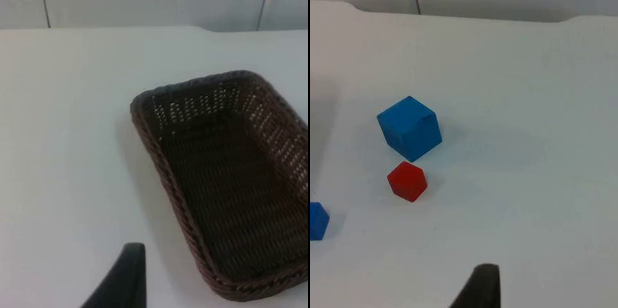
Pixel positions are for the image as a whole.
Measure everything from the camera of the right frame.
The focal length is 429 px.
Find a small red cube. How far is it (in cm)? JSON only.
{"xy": [406, 180], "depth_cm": 46.7}
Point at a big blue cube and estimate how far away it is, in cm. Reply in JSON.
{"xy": [410, 129], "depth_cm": 48.9}
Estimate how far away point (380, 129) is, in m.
0.56
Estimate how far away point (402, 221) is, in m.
0.47
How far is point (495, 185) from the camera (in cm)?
49.7
